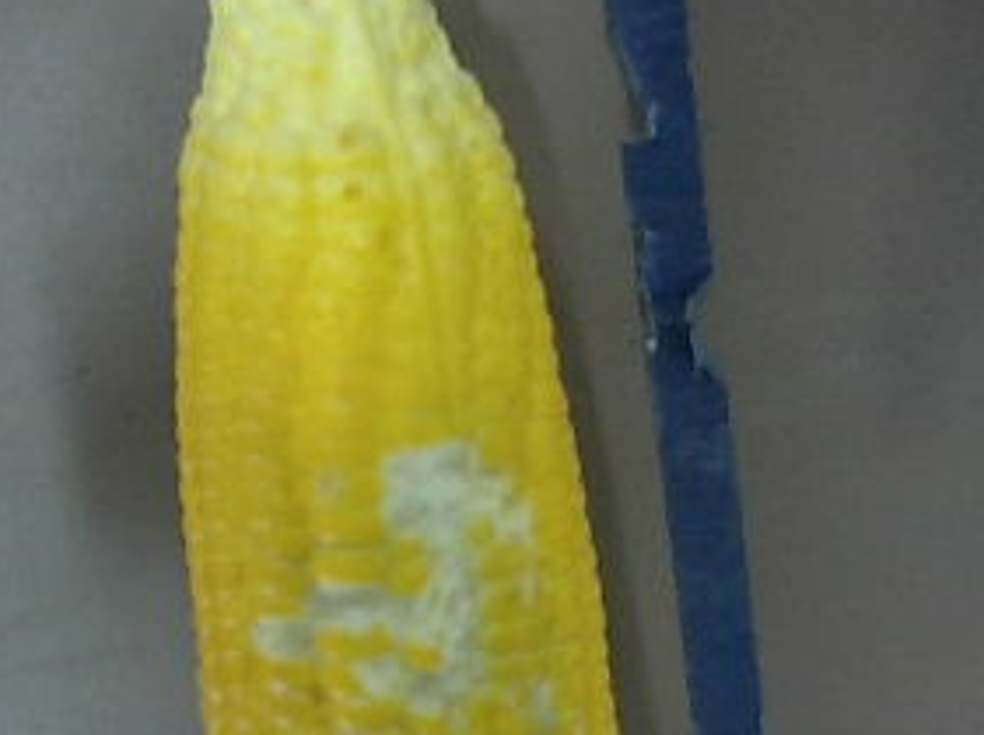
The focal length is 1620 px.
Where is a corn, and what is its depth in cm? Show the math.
Position in the image: (404, 680)
Opposite edges: (190, 556), (583, 508)
Size in the image = √((583 - 190)² + (556 - 508)²) = 396 px
True size ≈ 4.4 cm
Distance from the camera = focal length · true size / size in the image = 1620 · 4.4 / 396 = 18.0 cm
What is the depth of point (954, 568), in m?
0.220
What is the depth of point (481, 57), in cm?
20.3
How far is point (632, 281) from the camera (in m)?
0.210
